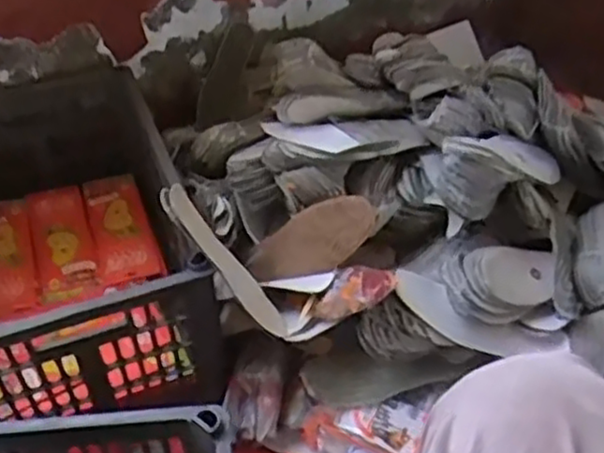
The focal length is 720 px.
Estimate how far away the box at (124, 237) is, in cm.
117.2
